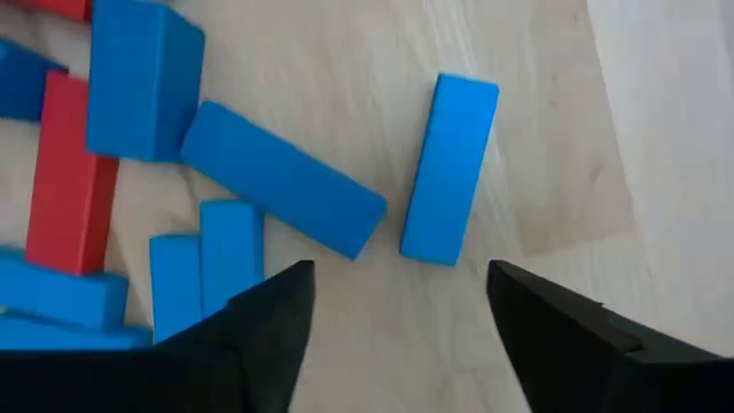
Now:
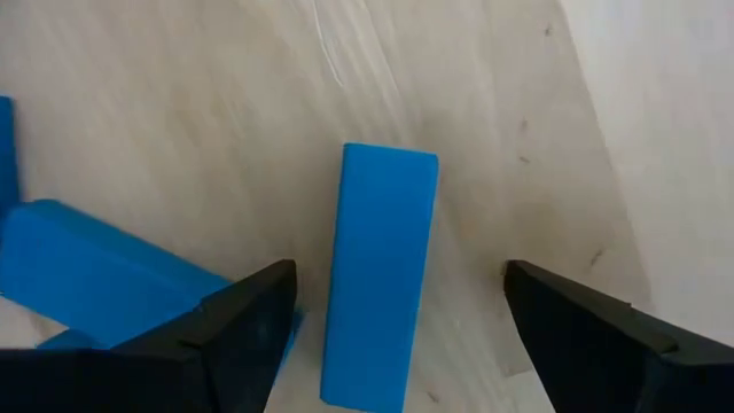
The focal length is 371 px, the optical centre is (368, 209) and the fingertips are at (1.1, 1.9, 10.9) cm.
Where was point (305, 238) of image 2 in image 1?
[400, 157]
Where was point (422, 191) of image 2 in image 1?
[485, 112]
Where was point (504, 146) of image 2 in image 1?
[539, 91]
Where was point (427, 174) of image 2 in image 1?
[489, 100]
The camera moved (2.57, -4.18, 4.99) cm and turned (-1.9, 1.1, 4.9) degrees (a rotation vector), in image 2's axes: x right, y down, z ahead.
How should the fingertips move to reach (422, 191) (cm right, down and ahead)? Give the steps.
Same point in image 1: (485, 112)
Lens distortion: small
Without the rotation = (485, 112) rotated by (1.9, -1.1, -4.9) degrees = (469, 90)
Shift in y = 90 - 191 = -101 px
Pixels from centre = 90 - 209 = -119 px
Depth = (focal length × move down - pixels from centre × move ahead) / shift = (371 × (-4.18) - (-119) × 4.99) / (-101) = (-1550.78 - (-593.81)) / (-101) = -956.97 / (-101) = 9.5 cm
Right of the camera = (x - centre x) × depth / focal length = (422 - 368) × 9.5 / 371 = 1.4 cm
Down from the camera = (y - centre y) × depth / focal length = (191 - 209) × 9.5 / 371 = -0.5 cm
Offset = (right, down, depth) - fingertips = (1.4, -0.5, 9.5) - (1.1, 1.9, 10.9) = (0.3, -2.4, -1.4) cm
Between the fingers? no
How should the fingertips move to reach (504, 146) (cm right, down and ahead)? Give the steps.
Same point in image 1: (539, 91)
Lens distortion: small
Without the rotation = (539, 91) rotated by (1.9, -1.1, -4.9) degrees = (521, 64)
Shift in y = 64 - 146 = -82 px
Pixels from centre = 64 - 209 = -145 px
Depth = (focal length × move down - pixels from centre × move ahead) / shift = (371 × (-4.18) - (-145) × 4.99) / (-82) = (-1550.78 - (-723.55)) / (-82) = -827.23 / (-82) = 10.1 cm
Right of the camera = (x - centre x) × depth / focal length = (504 - 368) × 10.1 / 371 = 3.7 cm
Down from the camera = (y - centre y) × depth / focal length = (146 - 209) × 10.1 / 371 = -1.7 cm
Offset = (right, down, depth) - fingertips = (3.7, -1.7, 10.1) - (1.1, 1.9, 10.9) = (2.6, -3.6, -0.8) cm
Between the fingers? no
